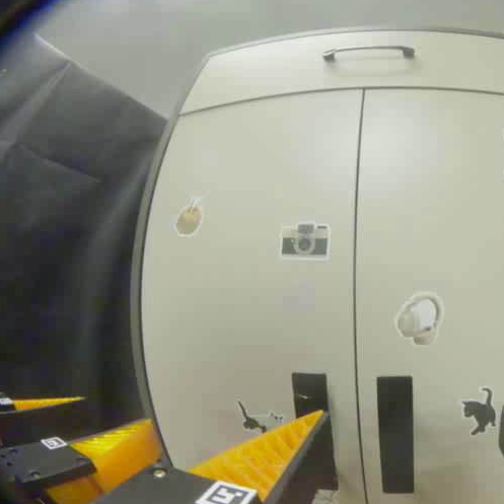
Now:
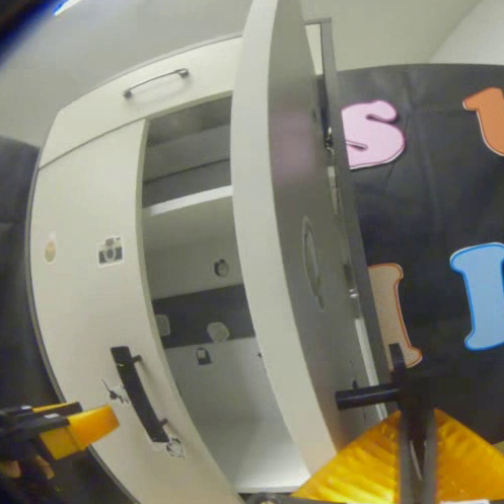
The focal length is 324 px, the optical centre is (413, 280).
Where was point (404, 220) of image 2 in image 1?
out of view
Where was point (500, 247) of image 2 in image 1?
out of view
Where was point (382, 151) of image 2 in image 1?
out of view
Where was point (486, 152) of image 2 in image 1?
out of view
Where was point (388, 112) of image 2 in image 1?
out of view
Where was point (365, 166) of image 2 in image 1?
out of view
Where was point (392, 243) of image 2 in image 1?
out of view
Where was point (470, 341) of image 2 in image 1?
out of view
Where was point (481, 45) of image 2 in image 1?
out of view
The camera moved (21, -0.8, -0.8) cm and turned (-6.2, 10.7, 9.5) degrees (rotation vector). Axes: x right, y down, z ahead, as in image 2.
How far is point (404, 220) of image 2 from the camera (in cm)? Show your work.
Same point in image 1: out of view, so can't triangulate
Estimated depth ≈ 82.2 cm
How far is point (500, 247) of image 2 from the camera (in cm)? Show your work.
Same point in image 1: out of view, so can't triangulate
Estimated depth ≈ 85.9 cm
